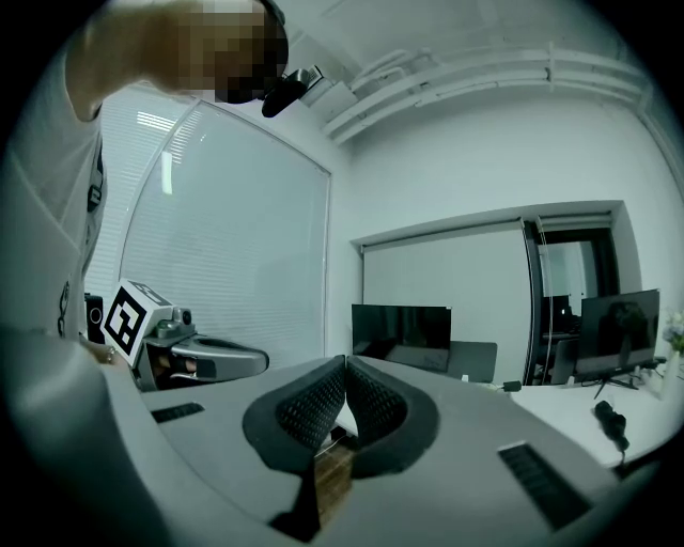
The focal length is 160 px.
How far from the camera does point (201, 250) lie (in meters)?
0.677

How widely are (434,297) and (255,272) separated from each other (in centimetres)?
121.5

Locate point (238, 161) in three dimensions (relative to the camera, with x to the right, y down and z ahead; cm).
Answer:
(-67.4, -72.6, 80.3)

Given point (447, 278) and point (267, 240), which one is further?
point (447, 278)

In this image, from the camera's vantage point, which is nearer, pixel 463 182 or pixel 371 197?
pixel 463 182

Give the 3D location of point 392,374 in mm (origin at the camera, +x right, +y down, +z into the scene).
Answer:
(25, 52, 76)

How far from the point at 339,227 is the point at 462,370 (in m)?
1.395

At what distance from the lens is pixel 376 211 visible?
1.352m

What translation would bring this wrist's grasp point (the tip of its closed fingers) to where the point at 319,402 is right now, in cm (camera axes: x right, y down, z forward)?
(-0.6, 1.3, -3.5)

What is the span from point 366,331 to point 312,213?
980 millimetres

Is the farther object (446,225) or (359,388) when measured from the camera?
(446,225)

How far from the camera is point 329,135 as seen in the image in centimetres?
138.0

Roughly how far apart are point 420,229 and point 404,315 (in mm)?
677

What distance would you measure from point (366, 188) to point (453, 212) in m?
0.850

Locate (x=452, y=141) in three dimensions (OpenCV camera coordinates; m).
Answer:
(0.883, -1.096, 0.954)

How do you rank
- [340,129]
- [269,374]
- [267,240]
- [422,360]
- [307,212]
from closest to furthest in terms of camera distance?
[269,374] → [422,360] → [267,240] → [307,212] → [340,129]

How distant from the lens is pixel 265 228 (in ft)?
3.120

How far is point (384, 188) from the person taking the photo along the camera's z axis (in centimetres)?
133.2

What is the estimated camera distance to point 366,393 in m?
0.078

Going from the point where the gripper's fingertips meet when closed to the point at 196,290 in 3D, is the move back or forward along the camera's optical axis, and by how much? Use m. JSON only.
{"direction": "forward", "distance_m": 0.544}

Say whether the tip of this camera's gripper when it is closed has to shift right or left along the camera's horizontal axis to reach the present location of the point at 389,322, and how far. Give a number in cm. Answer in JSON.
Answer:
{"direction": "right", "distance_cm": 28.7}

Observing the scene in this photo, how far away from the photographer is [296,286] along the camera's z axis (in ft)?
3.576

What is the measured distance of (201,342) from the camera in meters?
0.140

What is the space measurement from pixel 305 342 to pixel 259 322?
0.371 m

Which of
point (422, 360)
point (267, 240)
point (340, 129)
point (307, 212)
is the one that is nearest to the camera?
point (422, 360)

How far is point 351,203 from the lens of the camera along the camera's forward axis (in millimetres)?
1540

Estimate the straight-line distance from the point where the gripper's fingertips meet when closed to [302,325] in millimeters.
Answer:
1076
